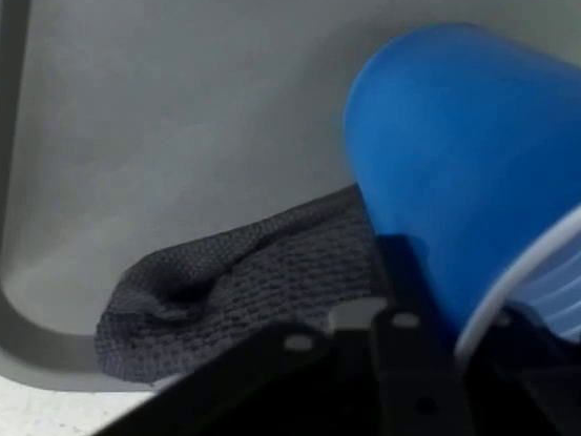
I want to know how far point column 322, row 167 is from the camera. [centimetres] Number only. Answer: 31.5
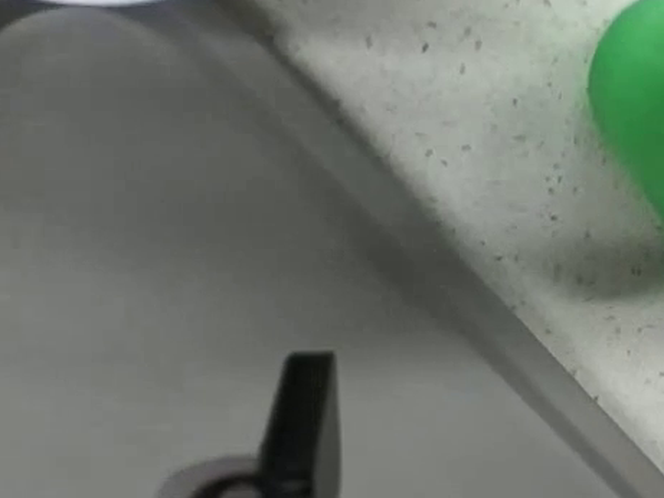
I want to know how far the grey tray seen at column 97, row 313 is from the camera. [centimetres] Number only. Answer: 34.3
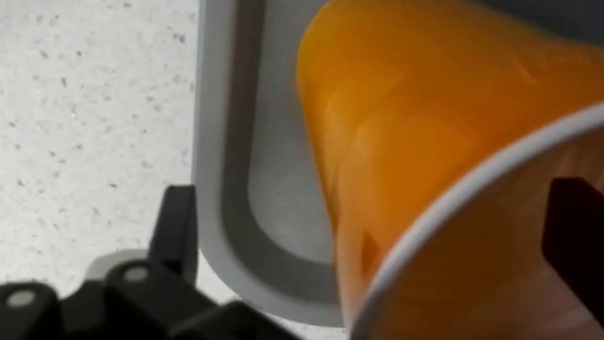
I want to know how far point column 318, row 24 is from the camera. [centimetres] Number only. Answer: 20.2
